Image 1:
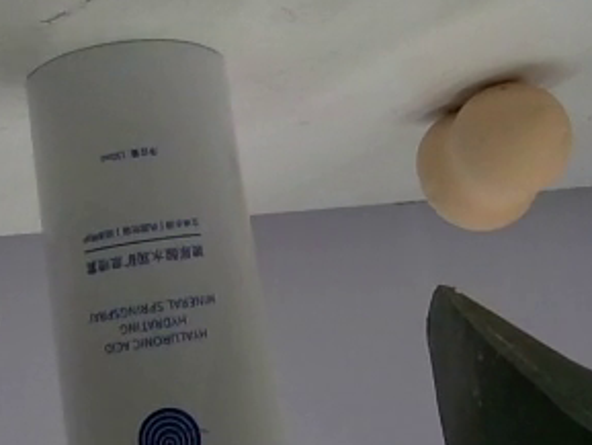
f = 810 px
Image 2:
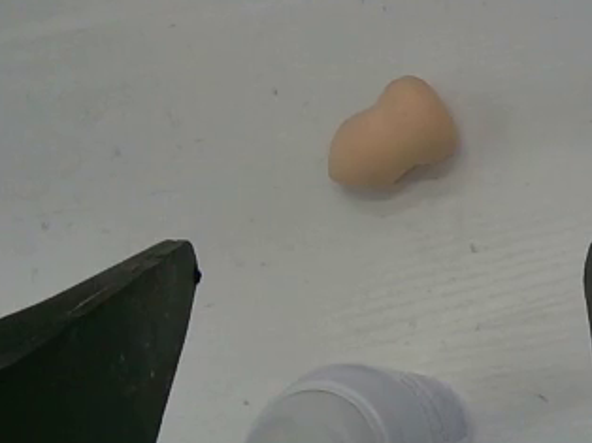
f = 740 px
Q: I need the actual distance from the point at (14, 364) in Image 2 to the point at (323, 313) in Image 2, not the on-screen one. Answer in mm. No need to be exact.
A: 230 millimetres
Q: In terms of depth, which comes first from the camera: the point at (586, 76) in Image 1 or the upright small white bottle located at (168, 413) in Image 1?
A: the upright small white bottle located at (168, 413) in Image 1
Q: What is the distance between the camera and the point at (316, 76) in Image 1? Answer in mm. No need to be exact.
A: 200 millimetres
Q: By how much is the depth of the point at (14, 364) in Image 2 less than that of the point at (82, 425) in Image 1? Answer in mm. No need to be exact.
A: 57 millimetres
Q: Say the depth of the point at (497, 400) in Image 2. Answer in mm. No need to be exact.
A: 287 millimetres
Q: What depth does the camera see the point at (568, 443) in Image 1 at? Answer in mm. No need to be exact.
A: 82 millimetres
